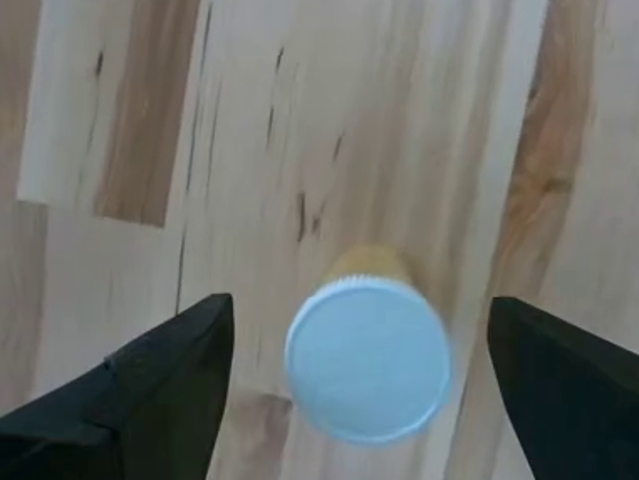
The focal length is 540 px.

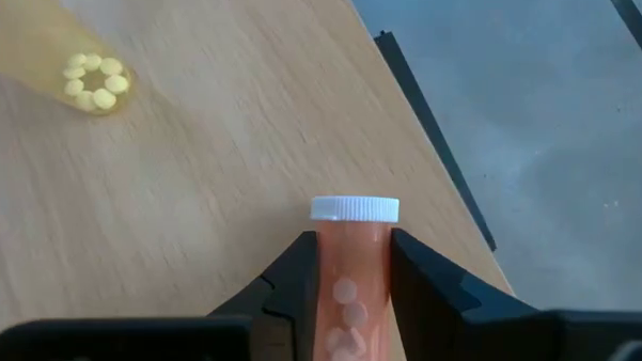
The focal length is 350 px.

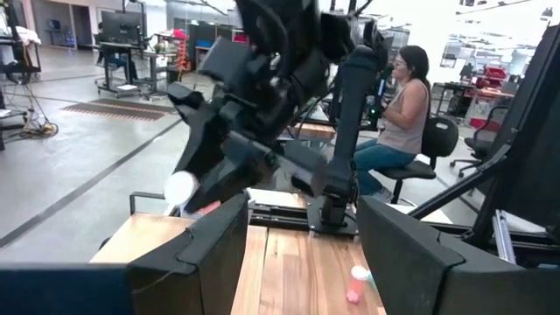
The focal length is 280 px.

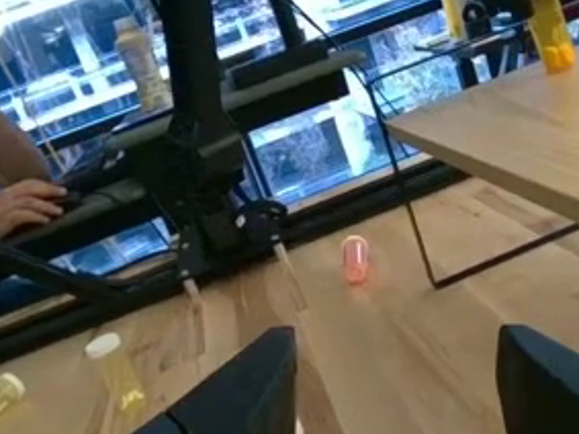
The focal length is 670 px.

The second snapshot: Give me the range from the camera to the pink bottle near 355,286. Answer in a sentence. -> The picture puts the pink bottle near 355,286 at a depth of 9.2 cm.
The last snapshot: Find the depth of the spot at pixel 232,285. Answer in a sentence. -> The spot at pixel 232,285 lies at roughly 73.2 cm from the camera.
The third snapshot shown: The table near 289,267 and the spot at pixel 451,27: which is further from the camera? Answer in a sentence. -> When the table near 289,267 and the spot at pixel 451,27 are compared by camera distance, the farther is the spot at pixel 451,27.
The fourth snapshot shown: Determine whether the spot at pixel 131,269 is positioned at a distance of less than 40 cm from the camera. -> No
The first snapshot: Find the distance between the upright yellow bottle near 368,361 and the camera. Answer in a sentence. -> From where the picture was taken, the upright yellow bottle near 368,361 is about 7.7 cm away.
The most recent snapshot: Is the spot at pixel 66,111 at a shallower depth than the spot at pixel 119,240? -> No
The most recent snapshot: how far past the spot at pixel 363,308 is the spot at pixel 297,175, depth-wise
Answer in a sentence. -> Relative to the camera, the spot at pixel 297,175 is deeper than the spot at pixel 363,308 by 298.7 cm.
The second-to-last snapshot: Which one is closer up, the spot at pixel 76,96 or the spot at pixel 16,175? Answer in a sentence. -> The nearer to the camera, of the spot at pixel 76,96 and the spot at pixel 16,175, is the spot at pixel 16,175.
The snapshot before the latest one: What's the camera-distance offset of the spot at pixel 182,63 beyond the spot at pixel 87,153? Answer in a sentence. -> Subtracting the depth of the spot at pixel 87,153 from that of the spot at pixel 182,63 gives 221.1 cm.
